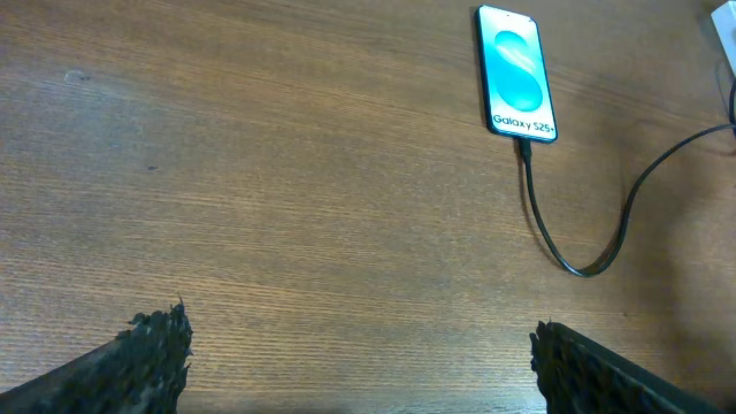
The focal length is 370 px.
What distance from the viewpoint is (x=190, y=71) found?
0.922ft

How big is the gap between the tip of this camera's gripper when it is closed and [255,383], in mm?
167

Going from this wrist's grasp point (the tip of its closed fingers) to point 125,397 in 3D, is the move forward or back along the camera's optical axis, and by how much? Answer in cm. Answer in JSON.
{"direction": "back", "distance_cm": 1.8}

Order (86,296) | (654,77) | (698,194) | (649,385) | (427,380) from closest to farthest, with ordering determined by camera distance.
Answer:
(649,385), (86,296), (427,380), (698,194), (654,77)

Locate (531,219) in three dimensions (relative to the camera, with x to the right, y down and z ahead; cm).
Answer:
(14.7, 1.0, 33.6)

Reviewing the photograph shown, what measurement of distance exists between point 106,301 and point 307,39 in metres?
0.25

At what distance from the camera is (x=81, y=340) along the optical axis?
0.684 feet

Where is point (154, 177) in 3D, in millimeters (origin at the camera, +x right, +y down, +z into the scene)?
(-143, -20, 249)

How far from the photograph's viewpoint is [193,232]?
0.24 meters

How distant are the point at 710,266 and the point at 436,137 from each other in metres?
0.33

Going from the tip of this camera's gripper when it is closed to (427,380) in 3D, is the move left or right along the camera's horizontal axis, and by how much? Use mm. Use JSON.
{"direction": "right", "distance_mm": 42}

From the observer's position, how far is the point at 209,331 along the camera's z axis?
0.754 ft

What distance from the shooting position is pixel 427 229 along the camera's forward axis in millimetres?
299

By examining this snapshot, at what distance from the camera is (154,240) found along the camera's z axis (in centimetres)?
23.6

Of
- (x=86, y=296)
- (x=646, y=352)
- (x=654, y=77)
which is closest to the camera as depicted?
(x=86, y=296)

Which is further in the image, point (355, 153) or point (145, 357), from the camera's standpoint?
point (355, 153)

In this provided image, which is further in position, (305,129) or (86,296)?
(305,129)

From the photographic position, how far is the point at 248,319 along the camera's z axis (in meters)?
0.24

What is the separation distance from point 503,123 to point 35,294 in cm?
37.2

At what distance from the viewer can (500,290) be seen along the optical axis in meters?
0.30

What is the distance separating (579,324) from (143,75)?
1.306ft

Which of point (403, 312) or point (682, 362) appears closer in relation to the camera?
point (403, 312)

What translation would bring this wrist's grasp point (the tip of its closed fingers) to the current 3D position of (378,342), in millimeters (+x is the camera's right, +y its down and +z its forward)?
(8, 60, 164)

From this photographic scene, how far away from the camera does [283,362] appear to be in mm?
237

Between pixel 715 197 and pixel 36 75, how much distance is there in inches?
25.95

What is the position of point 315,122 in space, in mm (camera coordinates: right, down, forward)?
(-43, -68, 300)

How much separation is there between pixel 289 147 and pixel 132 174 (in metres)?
0.11
